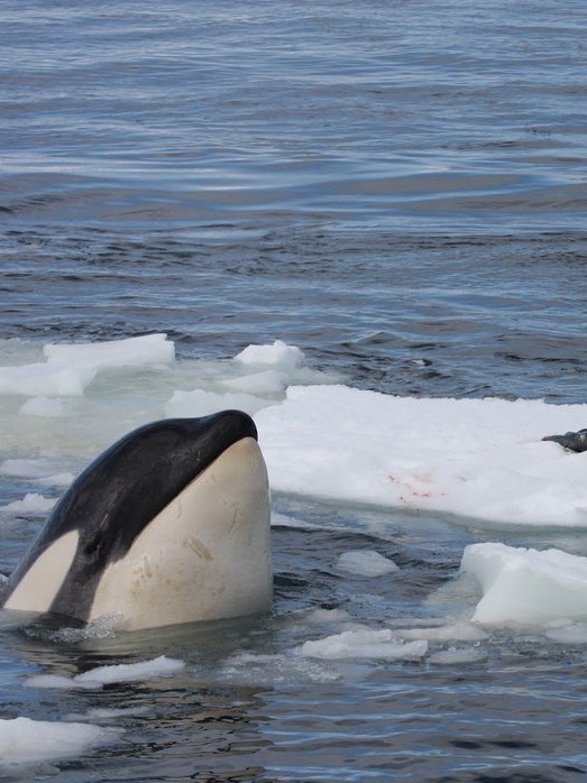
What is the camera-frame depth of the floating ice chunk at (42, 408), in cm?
2057.8
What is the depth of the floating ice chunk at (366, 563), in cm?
1525.8
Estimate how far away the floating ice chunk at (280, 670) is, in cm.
1268.7
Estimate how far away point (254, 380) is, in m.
21.875
